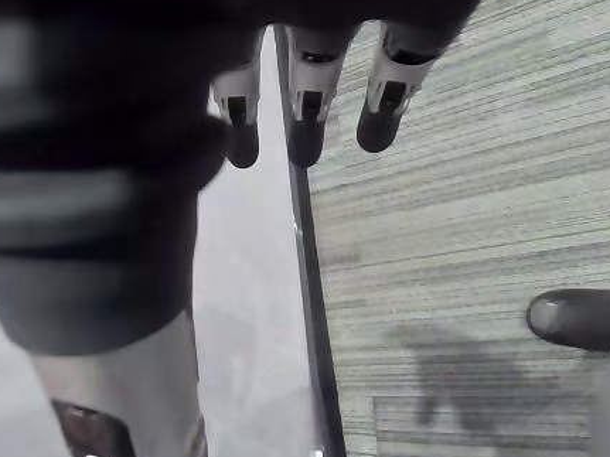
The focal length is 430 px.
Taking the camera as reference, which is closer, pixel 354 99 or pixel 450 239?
pixel 450 239

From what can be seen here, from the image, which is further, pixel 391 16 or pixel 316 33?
pixel 316 33

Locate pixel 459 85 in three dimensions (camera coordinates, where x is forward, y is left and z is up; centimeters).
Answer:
(62.3, -20.2, 18.8)

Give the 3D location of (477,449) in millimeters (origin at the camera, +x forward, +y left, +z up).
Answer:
(532, -210, -271)

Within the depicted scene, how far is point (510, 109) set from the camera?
1.938 feet

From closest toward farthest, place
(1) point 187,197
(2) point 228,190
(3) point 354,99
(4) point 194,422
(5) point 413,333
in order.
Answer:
(1) point 187,197
(4) point 194,422
(2) point 228,190
(5) point 413,333
(3) point 354,99

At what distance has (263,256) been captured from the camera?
1.743 ft

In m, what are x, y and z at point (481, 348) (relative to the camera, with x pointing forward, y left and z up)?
(0.551, -0.217, -0.150)

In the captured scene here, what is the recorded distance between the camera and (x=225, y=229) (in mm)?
461

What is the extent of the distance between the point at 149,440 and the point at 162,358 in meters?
0.018

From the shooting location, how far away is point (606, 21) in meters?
0.566

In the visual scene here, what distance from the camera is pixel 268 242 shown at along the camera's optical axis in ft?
1.811

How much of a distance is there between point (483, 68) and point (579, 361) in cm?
37.8

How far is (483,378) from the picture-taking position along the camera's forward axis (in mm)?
544

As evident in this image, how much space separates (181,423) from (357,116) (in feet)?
2.102

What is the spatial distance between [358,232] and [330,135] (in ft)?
0.537

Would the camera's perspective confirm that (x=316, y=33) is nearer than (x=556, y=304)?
Yes

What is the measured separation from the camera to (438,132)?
0.622 meters

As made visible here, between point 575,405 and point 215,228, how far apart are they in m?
0.445

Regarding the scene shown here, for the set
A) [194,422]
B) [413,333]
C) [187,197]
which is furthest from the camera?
[413,333]

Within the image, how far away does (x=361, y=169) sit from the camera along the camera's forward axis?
2.162 feet

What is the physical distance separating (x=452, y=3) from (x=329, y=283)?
57.4 cm

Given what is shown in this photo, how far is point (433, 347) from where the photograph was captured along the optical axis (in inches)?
22.56
